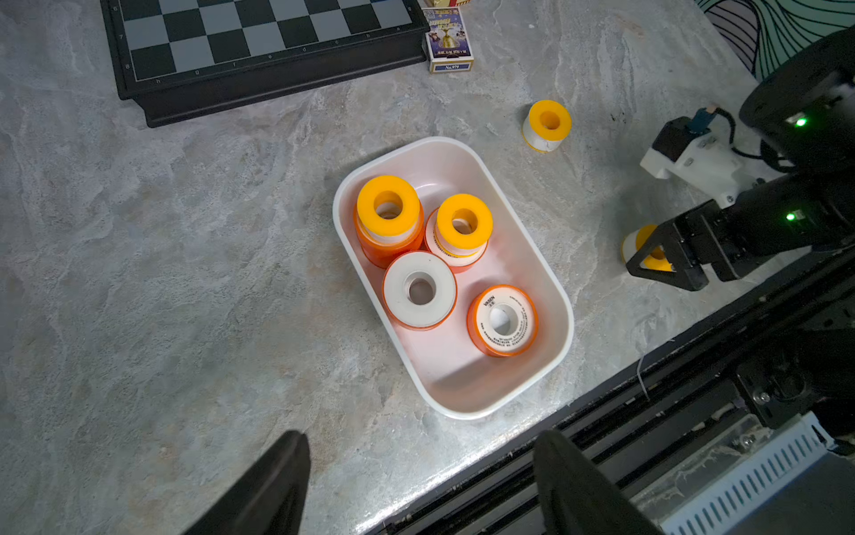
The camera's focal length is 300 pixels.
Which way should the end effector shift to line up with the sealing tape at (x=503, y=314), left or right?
right
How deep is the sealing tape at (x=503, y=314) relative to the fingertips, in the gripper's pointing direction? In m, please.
0.217 m
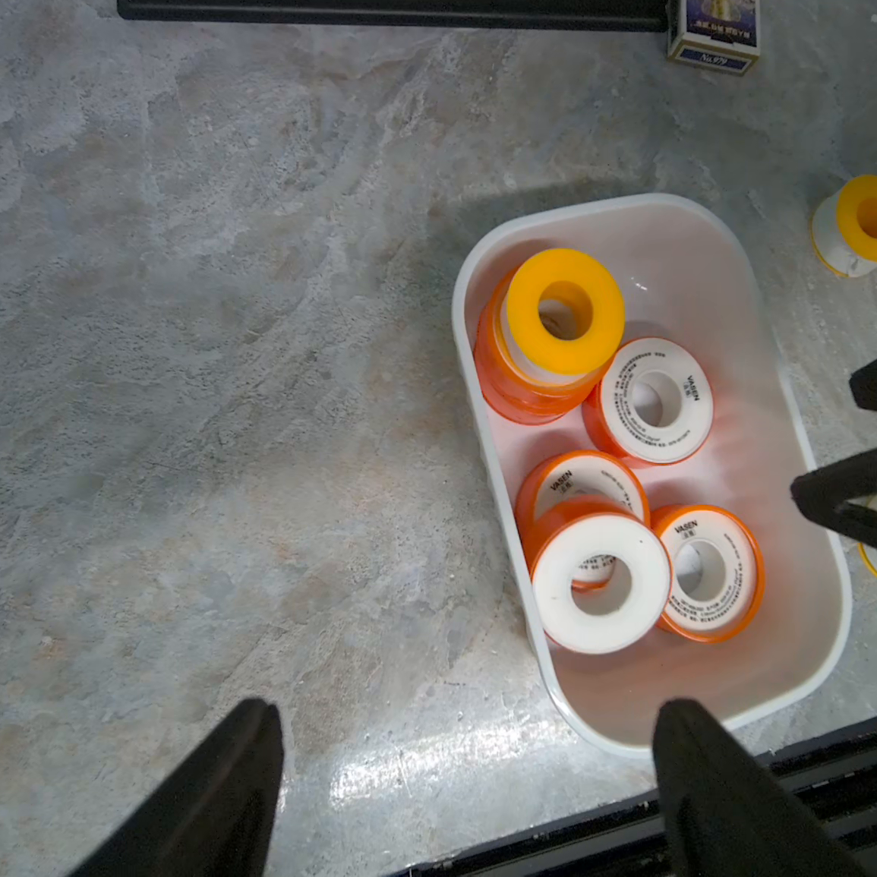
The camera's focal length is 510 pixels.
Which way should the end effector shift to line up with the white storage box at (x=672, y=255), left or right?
right
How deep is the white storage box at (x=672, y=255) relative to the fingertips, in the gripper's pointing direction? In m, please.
0.248 m
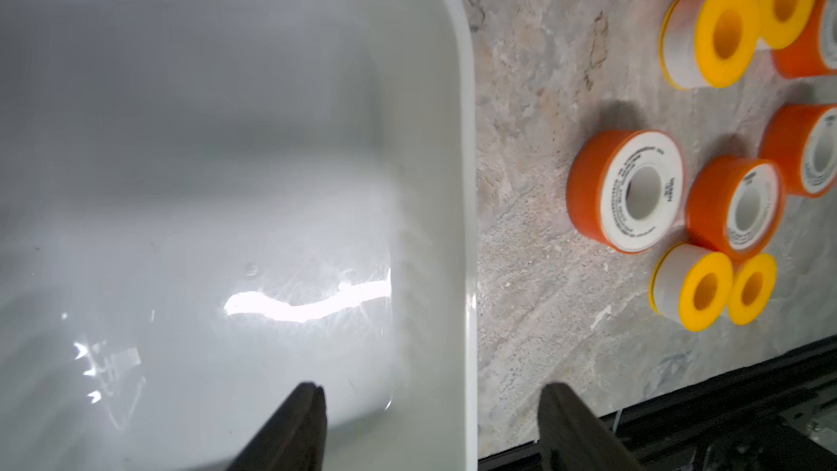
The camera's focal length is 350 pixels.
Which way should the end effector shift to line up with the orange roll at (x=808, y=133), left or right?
right
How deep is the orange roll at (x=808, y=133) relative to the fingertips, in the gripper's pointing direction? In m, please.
0.190 m
